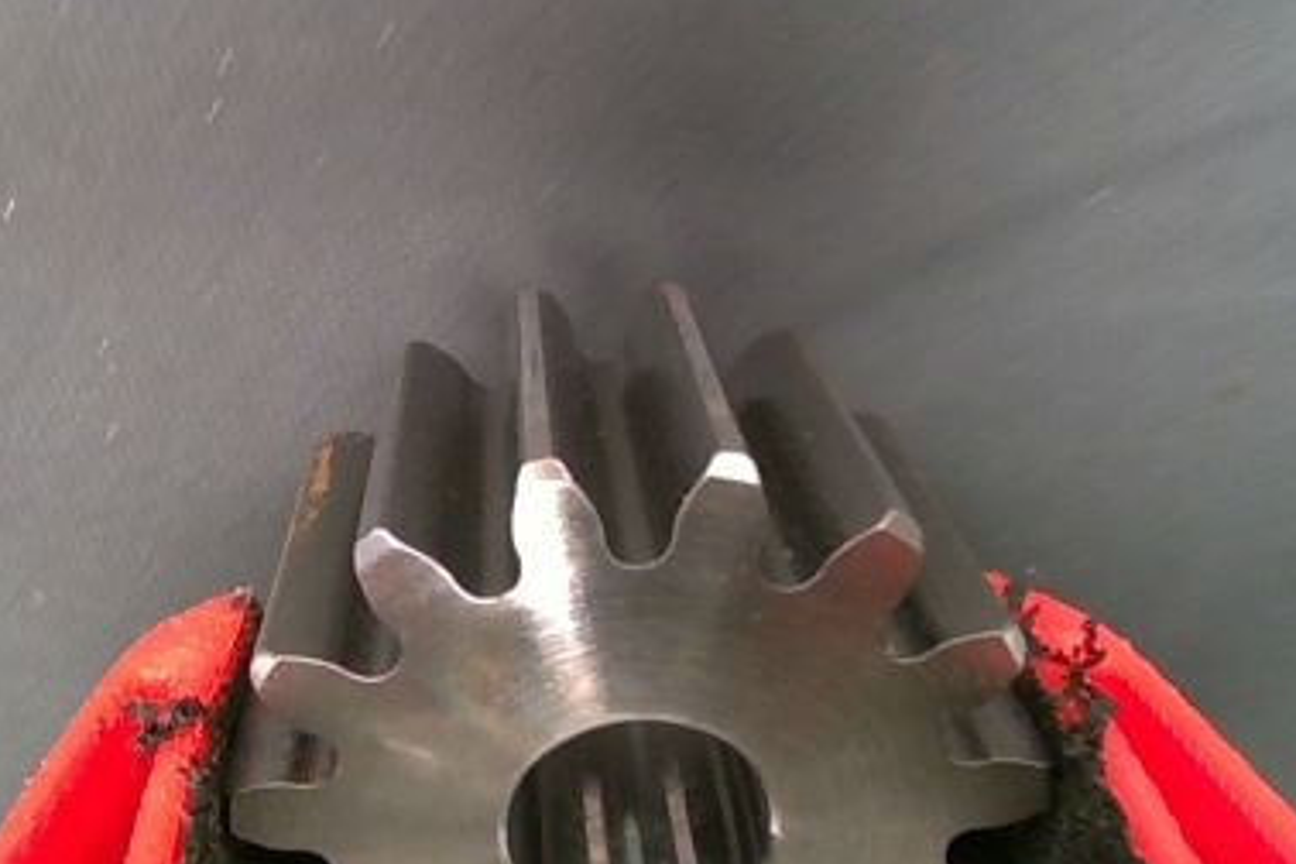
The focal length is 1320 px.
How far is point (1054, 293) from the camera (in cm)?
13.0
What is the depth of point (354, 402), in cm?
13.5
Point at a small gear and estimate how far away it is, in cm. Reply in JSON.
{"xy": [512, 601], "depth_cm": 7.3}
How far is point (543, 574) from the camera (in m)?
0.072
